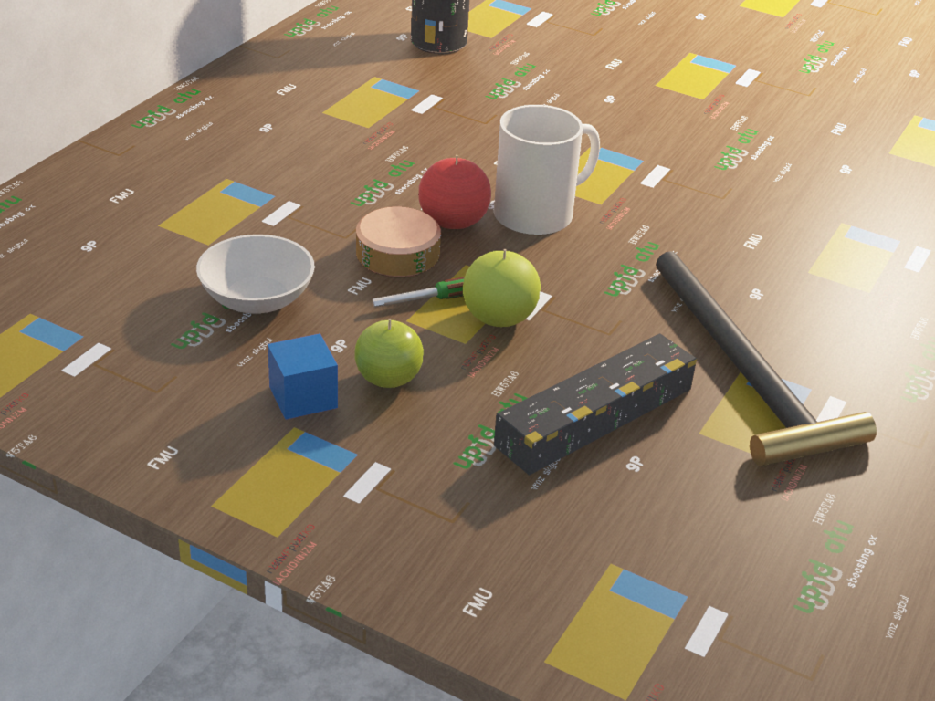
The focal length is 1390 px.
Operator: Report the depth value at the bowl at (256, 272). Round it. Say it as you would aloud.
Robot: One hundred thirty-seven centimetres.
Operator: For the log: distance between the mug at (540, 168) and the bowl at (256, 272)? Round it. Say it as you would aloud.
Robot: Thirty centimetres.
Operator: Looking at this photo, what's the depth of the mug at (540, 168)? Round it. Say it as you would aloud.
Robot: One hundred forty-two centimetres.
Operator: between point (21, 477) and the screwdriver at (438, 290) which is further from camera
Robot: The screwdriver at (438, 290).
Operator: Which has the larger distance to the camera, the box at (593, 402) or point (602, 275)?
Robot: Point (602, 275).
